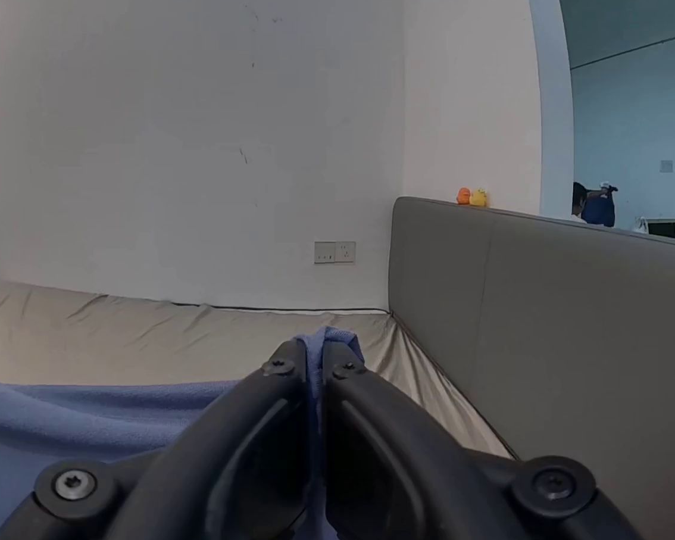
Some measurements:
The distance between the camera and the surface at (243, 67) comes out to 117.9 cm.
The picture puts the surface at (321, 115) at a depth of 129.1 cm.
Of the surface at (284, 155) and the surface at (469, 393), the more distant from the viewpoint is the surface at (284, 155).
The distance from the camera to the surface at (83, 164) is 115.9 cm.
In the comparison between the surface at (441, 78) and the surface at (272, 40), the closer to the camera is the surface at (441, 78).
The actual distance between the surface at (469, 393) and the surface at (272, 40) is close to 145.4 cm.
